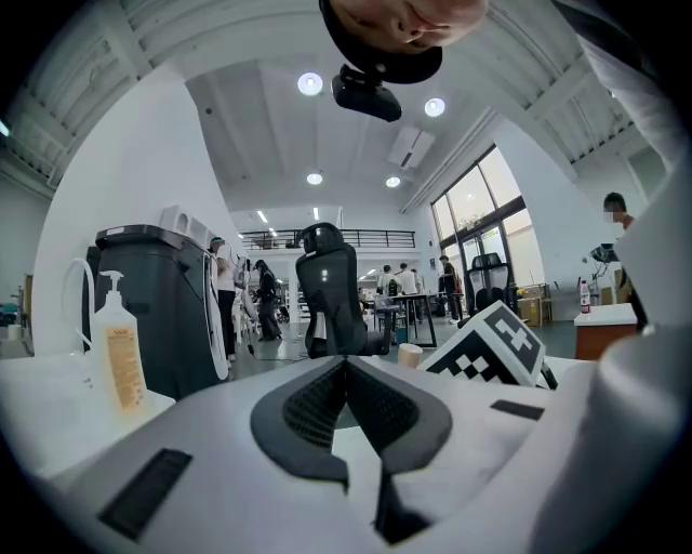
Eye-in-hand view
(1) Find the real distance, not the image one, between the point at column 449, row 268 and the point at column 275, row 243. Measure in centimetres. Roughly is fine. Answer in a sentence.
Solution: The Euclidean distance from the point at column 449, row 268 to the point at column 275, row 243 measures 599cm.
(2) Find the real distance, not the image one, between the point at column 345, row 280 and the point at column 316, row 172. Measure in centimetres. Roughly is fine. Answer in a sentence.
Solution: The Euclidean distance from the point at column 345, row 280 to the point at column 316, row 172 measures 554cm.
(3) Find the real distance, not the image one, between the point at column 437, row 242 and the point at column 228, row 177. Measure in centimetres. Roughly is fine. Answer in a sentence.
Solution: The Euclidean distance from the point at column 437, row 242 to the point at column 228, row 177 measures 817cm.
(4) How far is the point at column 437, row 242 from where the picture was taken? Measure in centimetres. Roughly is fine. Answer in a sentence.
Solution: The camera sees the point at column 437, row 242 at a depth of 536cm.
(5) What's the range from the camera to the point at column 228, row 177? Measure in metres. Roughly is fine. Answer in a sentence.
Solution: The point at column 228, row 177 has a depth from the camera of 4.87m.
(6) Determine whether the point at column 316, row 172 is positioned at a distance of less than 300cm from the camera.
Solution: No
